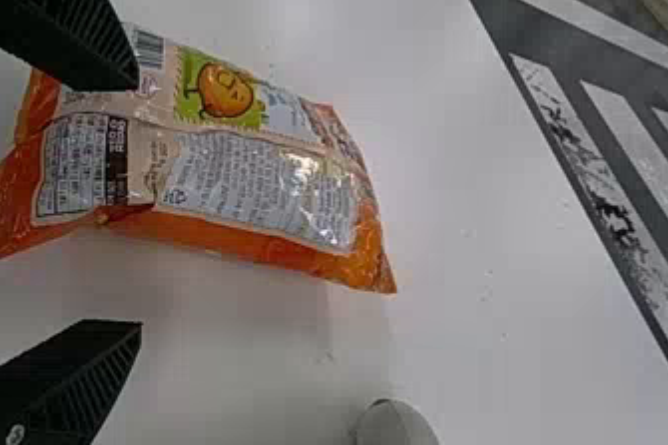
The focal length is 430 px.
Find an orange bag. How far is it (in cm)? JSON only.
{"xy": [198, 160], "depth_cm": 22.4}
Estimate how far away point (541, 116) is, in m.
2.431
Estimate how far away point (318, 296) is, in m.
0.287
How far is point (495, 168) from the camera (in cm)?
46.6
